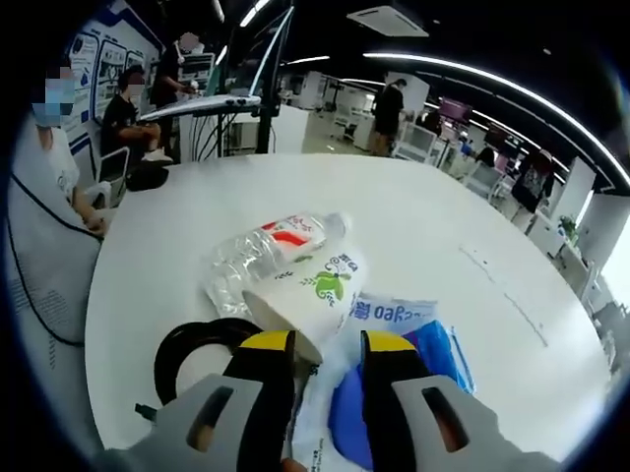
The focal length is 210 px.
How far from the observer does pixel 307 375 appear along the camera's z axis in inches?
5.19

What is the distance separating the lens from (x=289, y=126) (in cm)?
180.1

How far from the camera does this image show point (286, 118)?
174.4cm

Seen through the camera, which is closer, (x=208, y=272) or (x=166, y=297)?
(x=166, y=297)

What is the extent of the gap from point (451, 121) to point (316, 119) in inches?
128.64

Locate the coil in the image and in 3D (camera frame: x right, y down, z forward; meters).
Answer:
[191,346], at (-0.107, 0.086, 0.125)

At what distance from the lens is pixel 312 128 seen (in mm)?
4520

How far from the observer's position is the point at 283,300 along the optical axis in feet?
0.383

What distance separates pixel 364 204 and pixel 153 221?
1.186ft

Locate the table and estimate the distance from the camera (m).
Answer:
[443, 225], 0.396 m

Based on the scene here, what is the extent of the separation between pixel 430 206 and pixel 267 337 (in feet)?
1.600

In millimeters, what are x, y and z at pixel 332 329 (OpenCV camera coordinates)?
(5, 58, 125)

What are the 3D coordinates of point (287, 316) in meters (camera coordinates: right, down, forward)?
(-0.021, 0.043, 0.110)

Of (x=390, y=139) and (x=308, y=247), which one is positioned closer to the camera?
(x=308, y=247)

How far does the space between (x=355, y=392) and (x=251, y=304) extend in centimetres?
10.0

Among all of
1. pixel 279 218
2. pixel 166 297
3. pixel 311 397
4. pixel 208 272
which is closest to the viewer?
pixel 311 397

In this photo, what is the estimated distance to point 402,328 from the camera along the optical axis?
171 millimetres

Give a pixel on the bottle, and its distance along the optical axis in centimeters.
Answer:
(258, 258), 16.0 centimeters

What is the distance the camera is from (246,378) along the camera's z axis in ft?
0.200

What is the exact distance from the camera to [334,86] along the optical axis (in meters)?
4.455
